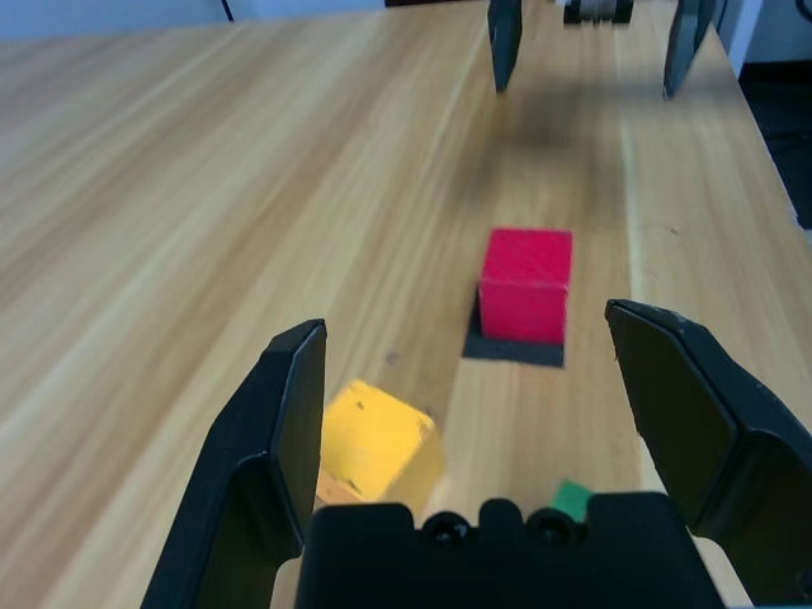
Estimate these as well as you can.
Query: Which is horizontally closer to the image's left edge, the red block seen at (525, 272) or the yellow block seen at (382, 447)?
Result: the yellow block
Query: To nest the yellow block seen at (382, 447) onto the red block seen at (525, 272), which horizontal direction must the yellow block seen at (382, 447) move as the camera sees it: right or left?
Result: right
